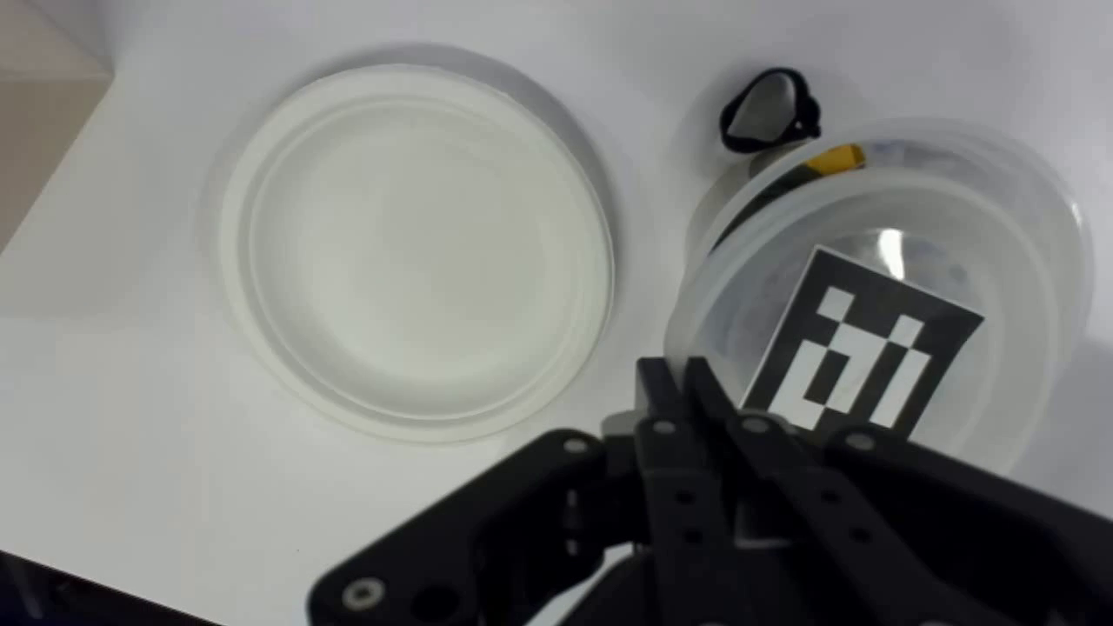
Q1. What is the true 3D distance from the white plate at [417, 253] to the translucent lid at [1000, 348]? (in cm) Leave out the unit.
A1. 19.2

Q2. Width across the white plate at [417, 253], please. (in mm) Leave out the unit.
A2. 146

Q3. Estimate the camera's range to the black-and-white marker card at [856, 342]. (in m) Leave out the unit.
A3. 0.176

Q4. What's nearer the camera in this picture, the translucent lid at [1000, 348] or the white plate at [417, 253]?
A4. translucent lid

